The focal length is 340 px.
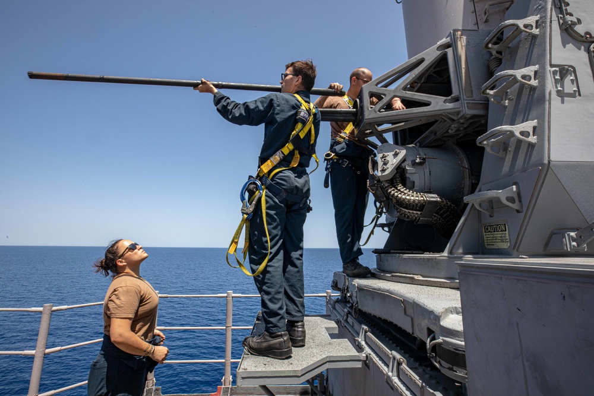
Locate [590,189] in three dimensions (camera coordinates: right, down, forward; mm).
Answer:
(1839, -52, 2109)

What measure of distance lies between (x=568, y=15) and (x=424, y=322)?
239cm

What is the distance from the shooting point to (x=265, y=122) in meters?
2.81

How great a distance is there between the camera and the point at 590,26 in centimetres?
238

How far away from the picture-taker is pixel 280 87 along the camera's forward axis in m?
3.92

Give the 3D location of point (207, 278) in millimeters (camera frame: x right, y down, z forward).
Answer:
(-14805, 13193, 55312)

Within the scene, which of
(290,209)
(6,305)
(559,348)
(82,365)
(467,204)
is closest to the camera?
(559,348)

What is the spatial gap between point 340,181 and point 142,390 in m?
2.86

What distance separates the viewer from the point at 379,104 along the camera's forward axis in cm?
375

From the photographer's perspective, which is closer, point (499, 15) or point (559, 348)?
point (559, 348)

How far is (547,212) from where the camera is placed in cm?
222

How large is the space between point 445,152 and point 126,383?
3.61m

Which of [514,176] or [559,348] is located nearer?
[559,348]

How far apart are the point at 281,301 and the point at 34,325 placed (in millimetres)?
25661

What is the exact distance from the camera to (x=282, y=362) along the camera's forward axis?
241 centimetres

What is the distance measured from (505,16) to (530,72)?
38.8 inches

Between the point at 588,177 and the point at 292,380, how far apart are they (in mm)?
2316

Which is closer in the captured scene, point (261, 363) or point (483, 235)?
point (261, 363)

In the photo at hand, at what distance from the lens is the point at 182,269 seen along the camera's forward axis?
75625 millimetres

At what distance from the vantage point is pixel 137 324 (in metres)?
2.53

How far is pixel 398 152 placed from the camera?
3.49m

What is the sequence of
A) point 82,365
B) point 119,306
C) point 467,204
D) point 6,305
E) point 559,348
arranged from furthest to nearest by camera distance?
point 6,305 > point 82,365 > point 467,204 > point 119,306 > point 559,348

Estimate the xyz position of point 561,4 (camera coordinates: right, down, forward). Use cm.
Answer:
(189, -138, 240)
